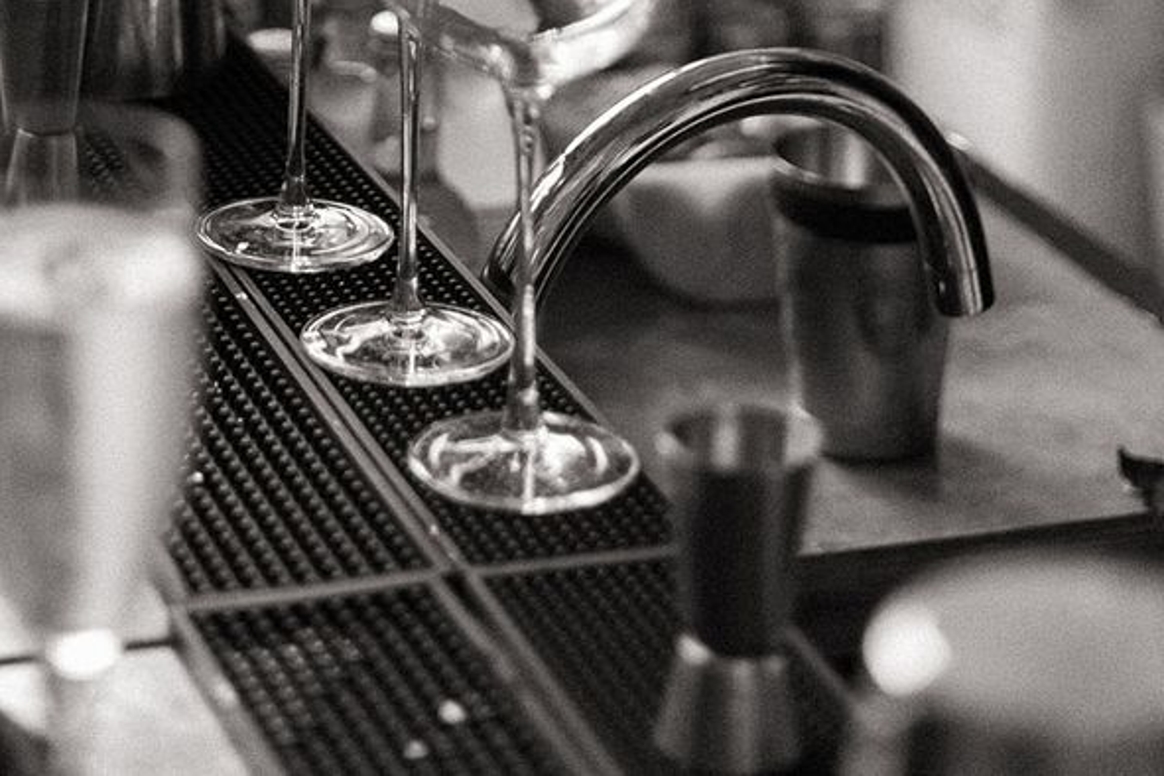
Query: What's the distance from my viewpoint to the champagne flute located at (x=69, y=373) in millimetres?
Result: 916
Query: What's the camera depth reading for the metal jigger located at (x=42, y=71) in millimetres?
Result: 1305
